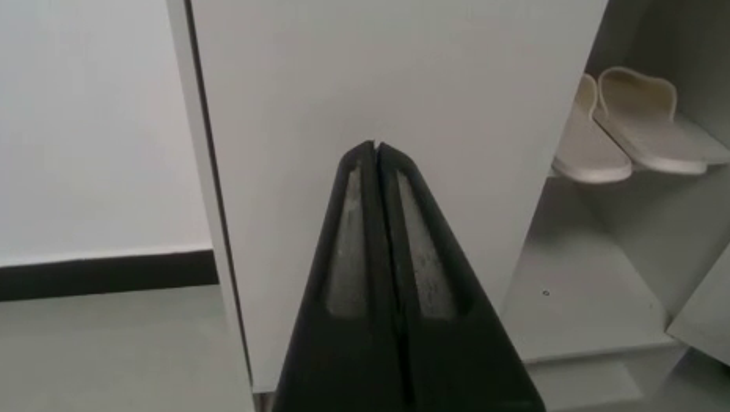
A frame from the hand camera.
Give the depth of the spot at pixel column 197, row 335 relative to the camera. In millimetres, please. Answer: 719 millimetres.
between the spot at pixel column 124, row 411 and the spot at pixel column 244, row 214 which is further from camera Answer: The spot at pixel column 124, row 411.
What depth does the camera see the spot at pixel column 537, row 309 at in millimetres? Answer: 631 millimetres.
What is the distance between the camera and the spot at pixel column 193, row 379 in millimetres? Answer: 677 millimetres.
